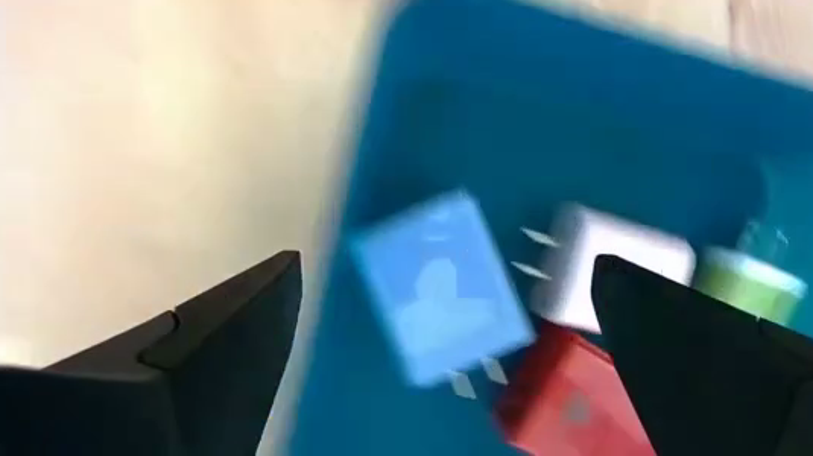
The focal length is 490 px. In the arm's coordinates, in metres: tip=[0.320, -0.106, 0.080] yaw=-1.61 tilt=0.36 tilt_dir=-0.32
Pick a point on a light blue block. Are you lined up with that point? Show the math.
Light blue block: pixel (450, 312)
Where the gripper would land: (413, 244)
Error right in the picture: about 0.013 m
Error up in the picture: about -0.024 m
Picture right, in the arm's axes = (cos(yaw), sin(yaw)) = (cos(-1.61), sin(-1.61)) = (-0.039, -0.999)
Picture up, in the arm's axes = (-sin(yaw), cos(yaw)) = (0.999, -0.039)
Move = error right * picture right + error up * picture up = 0.013 * (-0.039, -0.999) + (-0.024) * (0.999, -0.039) = (-0.024, -0.012) m
Target = tip + move = (0.320, -0.106) + (-0.024, -0.012) = (0.296, -0.118) m
Length of the move = sqrt((-0.024)^2 + (-0.012)^2) = 0.027 m
Lined up (within 0.02 m)? 0.027 >= 0.02, so no
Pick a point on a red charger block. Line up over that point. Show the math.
Red charger block: pixel (566, 412)
Where the gripper would land: (413, 244)
Error right in the picture: about 0.057 m
Error up in the picture: about -0.063 m
Picture right, in the arm's axes = (cos(yaw), sin(yaw)) = (cos(-1.61), sin(-1.61)) = (-0.039, -0.999)
Picture up, in the arm's axes = (-sin(yaw), cos(yaw)) = (0.999, -0.039)
Move = error right * picture right + error up * picture up = 0.057 * (-0.039, -0.999) + (-0.063) * (0.999, -0.039) = (-0.065, -0.054) m
Target = tip + move = (0.320, -0.106) + (-0.065, -0.054) = (0.255, -0.160) m
Length of the move = sqrt((-0.065)^2 + (-0.054)^2) = 0.085 m
Lined up before moving (within 0.02 m)? 0.085 >= 0.02, so no
